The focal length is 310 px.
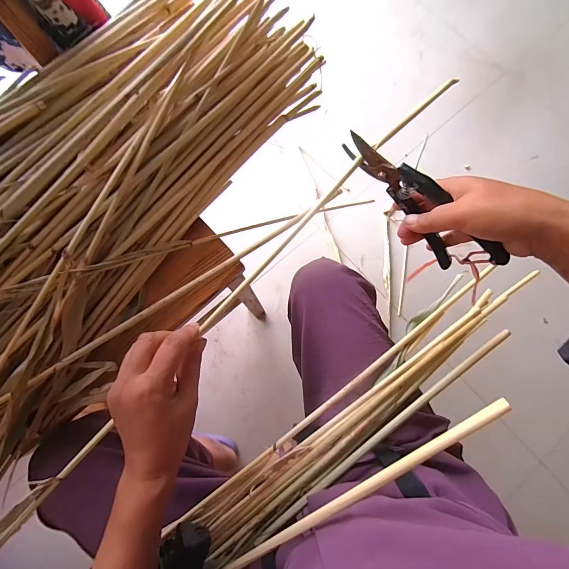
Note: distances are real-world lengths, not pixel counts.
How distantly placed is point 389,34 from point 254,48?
92.3 centimetres

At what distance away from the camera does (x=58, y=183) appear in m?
0.36

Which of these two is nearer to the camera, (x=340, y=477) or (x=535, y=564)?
(x=535, y=564)

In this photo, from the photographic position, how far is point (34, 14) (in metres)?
0.38

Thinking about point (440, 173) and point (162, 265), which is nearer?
point (162, 265)

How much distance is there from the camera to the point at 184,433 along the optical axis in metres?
0.28

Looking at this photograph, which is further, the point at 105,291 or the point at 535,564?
the point at 105,291

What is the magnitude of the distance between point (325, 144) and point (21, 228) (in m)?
0.82

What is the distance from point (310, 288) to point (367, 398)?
161mm

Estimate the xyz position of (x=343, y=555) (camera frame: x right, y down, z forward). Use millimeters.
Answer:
(46, 212, 245)

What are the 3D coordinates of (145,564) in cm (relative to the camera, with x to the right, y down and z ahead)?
(-11.2, 22.6, 25.3)

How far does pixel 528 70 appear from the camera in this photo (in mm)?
1074

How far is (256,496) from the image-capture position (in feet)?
1.16

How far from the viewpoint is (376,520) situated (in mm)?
262

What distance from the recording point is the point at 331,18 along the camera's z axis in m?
1.05

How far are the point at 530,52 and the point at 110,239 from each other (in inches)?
58.03

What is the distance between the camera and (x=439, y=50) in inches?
41.79

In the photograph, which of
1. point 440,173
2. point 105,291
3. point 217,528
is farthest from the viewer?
point 440,173

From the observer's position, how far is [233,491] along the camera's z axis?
35.4 centimetres

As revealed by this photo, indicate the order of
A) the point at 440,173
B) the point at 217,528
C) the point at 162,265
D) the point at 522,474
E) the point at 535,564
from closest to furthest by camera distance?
the point at 535,564 < the point at 217,528 < the point at 162,265 < the point at 522,474 < the point at 440,173

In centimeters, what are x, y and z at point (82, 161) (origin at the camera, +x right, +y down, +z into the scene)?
(-23.2, -14.1, 36.0)

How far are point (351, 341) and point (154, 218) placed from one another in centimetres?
30.6

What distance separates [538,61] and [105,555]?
1.63 metres
